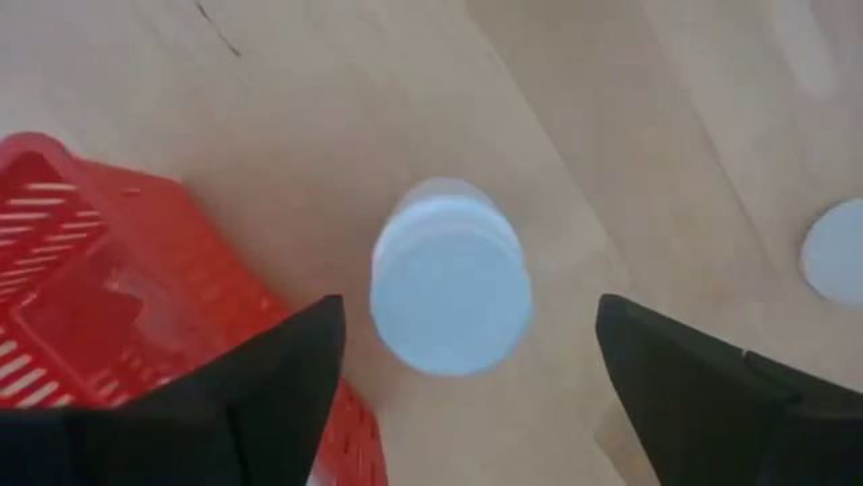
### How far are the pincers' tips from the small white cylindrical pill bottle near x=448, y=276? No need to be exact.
2 cm

